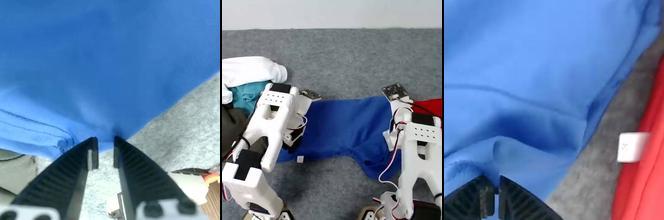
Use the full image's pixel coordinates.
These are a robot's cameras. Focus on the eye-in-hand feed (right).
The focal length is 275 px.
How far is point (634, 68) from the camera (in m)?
0.152
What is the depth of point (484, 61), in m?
0.134
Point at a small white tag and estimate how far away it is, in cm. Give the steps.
Pixel: (631, 147)
Edge pixels: (633, 132), (633, 162)
Size in pixels = 162 - 132 = 30 px
Physical size: about 1.6 cm
Depth = focal length * physical size / size in pixels = 275 * 1.6 / 30 = 14.7 cm
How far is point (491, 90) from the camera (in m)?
0.137
